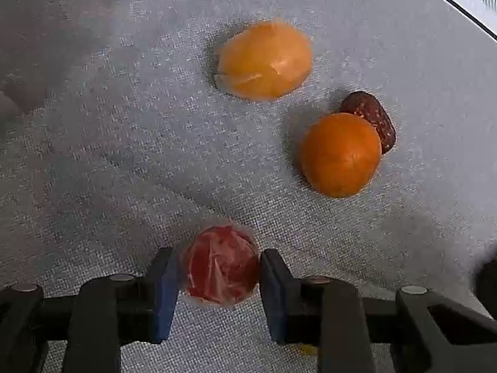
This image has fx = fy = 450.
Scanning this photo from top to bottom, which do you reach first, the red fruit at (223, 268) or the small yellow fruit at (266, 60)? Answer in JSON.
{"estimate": "the small yellow fruit"}
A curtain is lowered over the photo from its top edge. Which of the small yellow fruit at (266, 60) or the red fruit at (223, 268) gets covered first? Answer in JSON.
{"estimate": "the small yellow fruit"}
